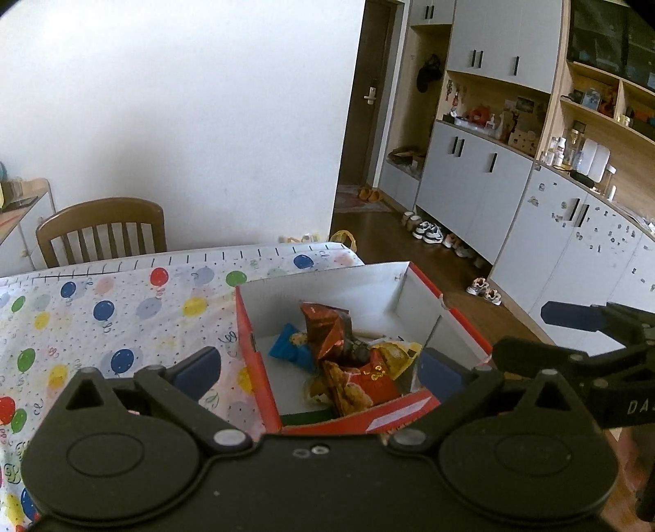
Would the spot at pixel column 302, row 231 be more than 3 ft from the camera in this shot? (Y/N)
Y
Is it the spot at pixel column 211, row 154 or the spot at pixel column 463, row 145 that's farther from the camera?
For the spot at pixel column 211, row 154 versus the spot at pixel column 463, row 145, the deeper object is the spot at pixel column 463, row 145.
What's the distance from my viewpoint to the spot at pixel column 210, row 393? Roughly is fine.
The spot at pixel column 210, row 393 has a depth from the camera of 1 ft.
